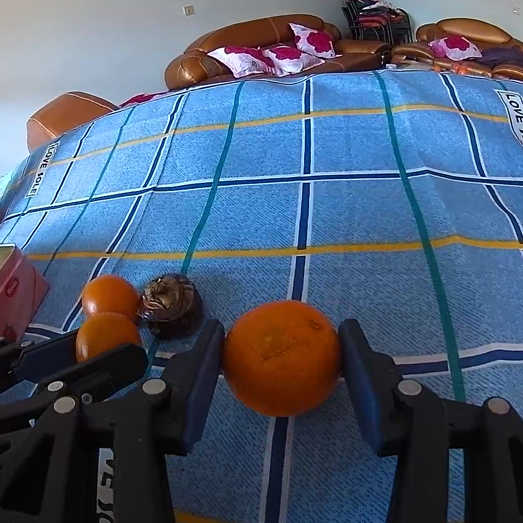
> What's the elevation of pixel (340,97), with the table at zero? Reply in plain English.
It's 1.4 inches up.
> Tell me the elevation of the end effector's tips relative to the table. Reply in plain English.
The tips are 0.9 inches up.
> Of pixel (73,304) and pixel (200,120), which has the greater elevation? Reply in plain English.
It's pixel (200,120).
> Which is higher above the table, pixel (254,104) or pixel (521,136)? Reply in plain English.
Pixel (254,104) is higher.
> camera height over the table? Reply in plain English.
It's 5.4 inches up.
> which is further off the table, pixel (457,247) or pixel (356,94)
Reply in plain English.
Pixel (356,94) is higher.
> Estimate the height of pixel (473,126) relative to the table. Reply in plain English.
Its height is 0.9 inches.
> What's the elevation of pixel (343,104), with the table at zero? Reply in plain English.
Its height is 1.3 inches.
